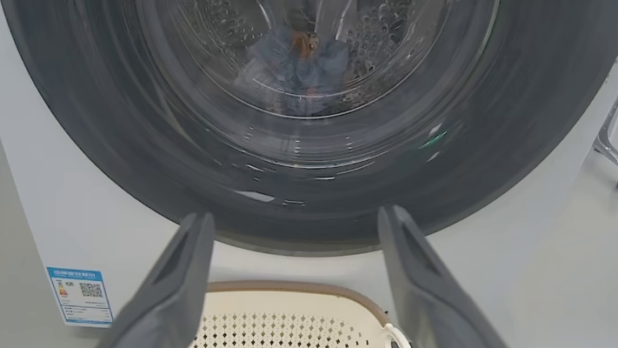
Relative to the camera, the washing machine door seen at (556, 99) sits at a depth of 356 mm.
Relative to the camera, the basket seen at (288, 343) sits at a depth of 522 mm.
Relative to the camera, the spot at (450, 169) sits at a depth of 393 mm.
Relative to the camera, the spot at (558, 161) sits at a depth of 426 mm.
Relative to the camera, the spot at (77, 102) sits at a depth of 354 mm.
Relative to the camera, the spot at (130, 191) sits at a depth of 406 mm.
